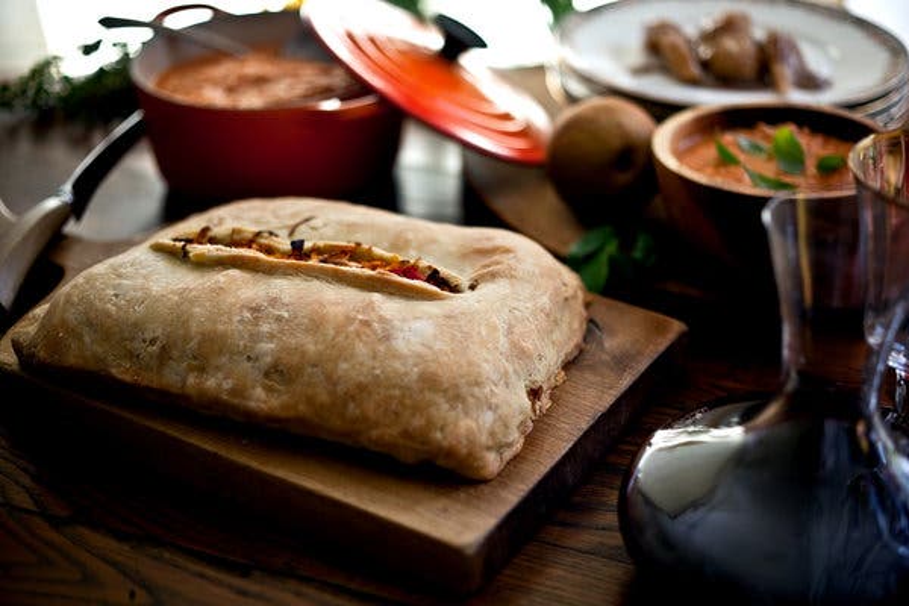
### How far would I have to move to get from the spot at pixel 153,115 to the wooden bowl located at 724,200 in a straight line in meters?
around 0.424 m

### When you look at this photo, can you tell me which of the two, the silver utensil located at 181,34 or the wooden bowl located at 724,200, is positioned farther away from the camera that took it?
the silver utensil

### How far into the scene is the pear, counting from the camera in meters?
around 1.092 m

### How far into the scene is the spot at pixel 153,115, counting from the camera in meters?
around 1.149 m

### depth check: the spot at pixel 8,434 vs the spot at pixel 820,334, which is farther
the spot at pixel 8,434

### How far away does the golden brown pastry crust sit from the point where this was shot in meters?
around 0.860 m

### At what distance from the camera does the spot at pixel 91,391 appear in meters?
around 0.903 m

